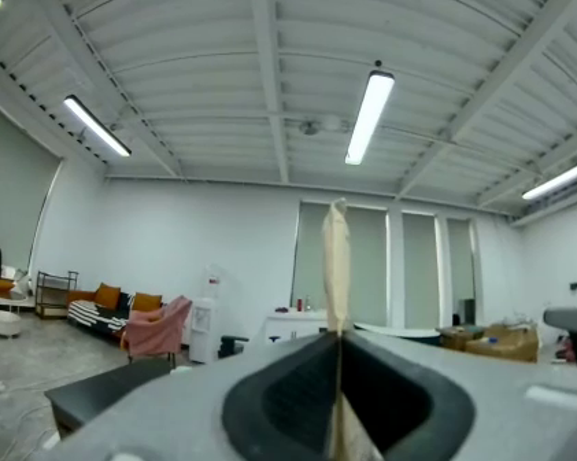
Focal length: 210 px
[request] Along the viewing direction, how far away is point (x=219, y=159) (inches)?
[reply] 160.6 in
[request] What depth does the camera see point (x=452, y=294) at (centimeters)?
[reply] 366.2 cm
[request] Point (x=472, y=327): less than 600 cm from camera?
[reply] yes
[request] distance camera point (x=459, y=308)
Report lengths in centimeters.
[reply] 357.2 cm
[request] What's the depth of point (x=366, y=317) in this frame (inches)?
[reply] 145.5 in
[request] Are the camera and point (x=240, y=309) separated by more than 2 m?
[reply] yes
